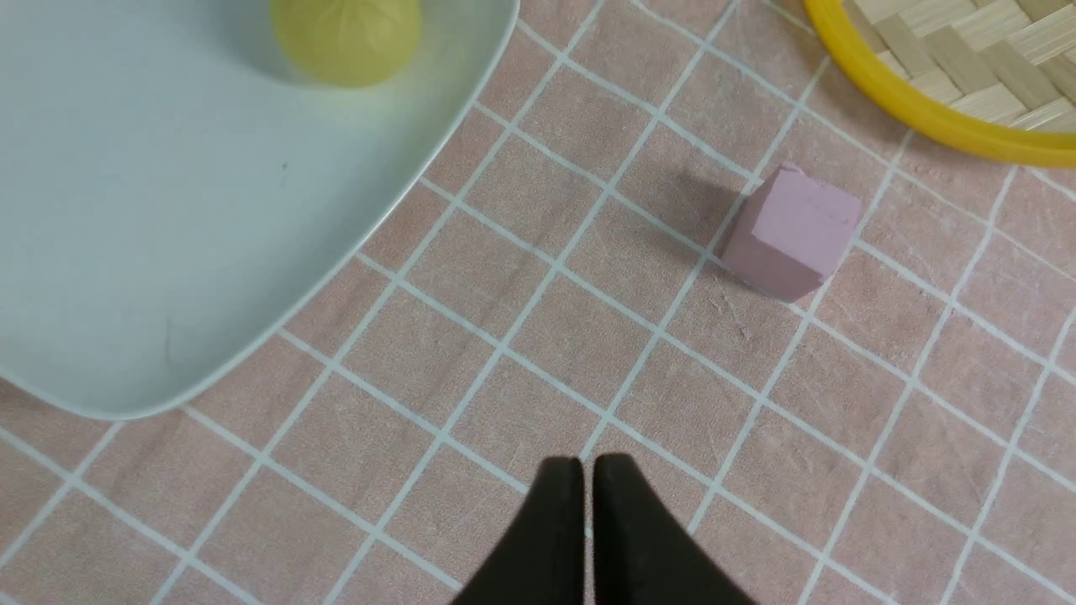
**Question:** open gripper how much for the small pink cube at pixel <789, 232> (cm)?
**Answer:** That'd be about 4.4 cm.

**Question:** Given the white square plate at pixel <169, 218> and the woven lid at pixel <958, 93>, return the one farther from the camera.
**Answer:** I think the woven lid.

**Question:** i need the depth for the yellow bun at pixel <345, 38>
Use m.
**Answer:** About 0.278 m.

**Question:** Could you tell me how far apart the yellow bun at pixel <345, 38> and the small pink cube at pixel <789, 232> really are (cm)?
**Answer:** It's about 17.8 cm.

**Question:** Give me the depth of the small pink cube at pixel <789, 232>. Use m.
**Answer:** It's roughly 0.285 m from the lens.

